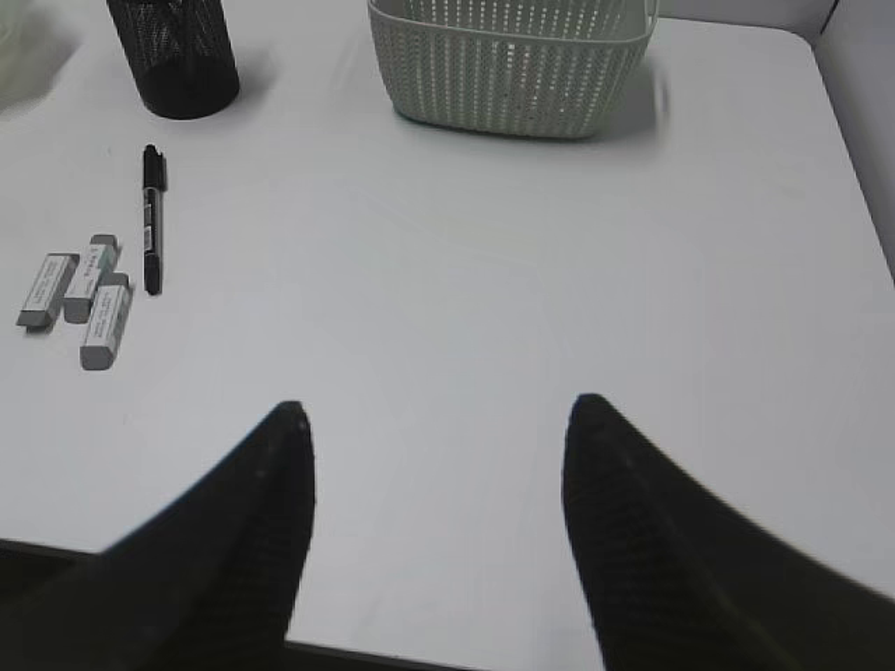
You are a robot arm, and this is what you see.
Are both of these false from the camera's view: 'the grey eraser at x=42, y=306 is left of the gripper' and 'the gripper is right of the grey eraser'? -> no
Compared with the spot now at the image centre, does the grey eraser slip out of the picture earlier or later when the camera turns right? -> earlier
